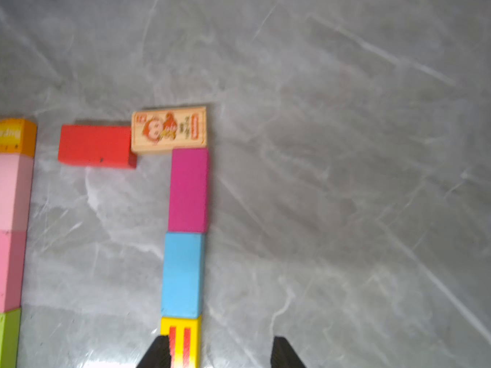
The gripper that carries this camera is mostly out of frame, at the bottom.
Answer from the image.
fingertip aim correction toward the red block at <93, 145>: Left by 10.3 cm, up by 4.4 cm.
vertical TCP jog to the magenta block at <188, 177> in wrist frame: Up by 2.6 cm.
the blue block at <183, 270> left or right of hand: Left.
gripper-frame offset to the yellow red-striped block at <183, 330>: Left by 2.8 cm, down by 6.4 cm, forward by 6.0 cm.
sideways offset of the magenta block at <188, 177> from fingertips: Left by 2.6 cm.
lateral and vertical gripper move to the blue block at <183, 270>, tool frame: Left by 2.9 cm, down by 3.0 cm.
